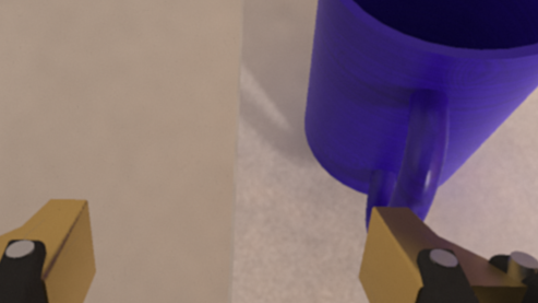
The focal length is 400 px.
<question>How far forward must the end effector still travel before its fingertips draw even with the mug?
(1) 2.8 cm
(2) 1.5 cm</question>
<answer>(1)</answer>
<question>Is the gripper going to be short of the spot at pixel (332,230) even after moving 8.7 cm in the direction it points?
(1) Yes
(2) No</question>
<answer>(2)</answer>
<question>After a 3 cm push forward along its pointing axis, is the end effector still shy of the spot at pixel (451,190)?
(1) No
(2) Yes</question>
<answer>(2)</answer>
